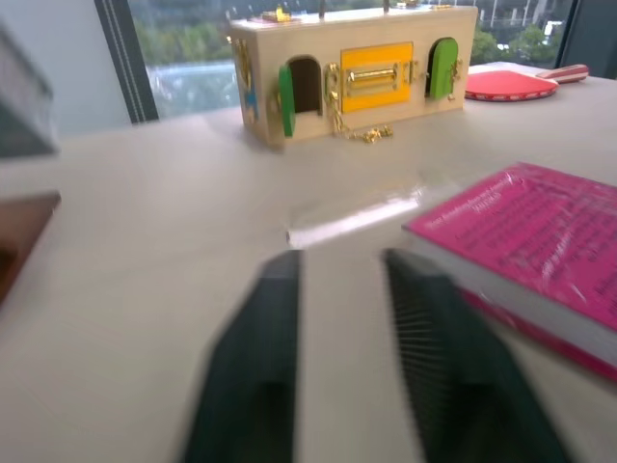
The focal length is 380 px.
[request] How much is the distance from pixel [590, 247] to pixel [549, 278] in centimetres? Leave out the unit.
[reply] 4.4
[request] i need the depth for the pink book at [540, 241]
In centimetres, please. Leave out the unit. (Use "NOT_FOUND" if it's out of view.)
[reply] 22.2
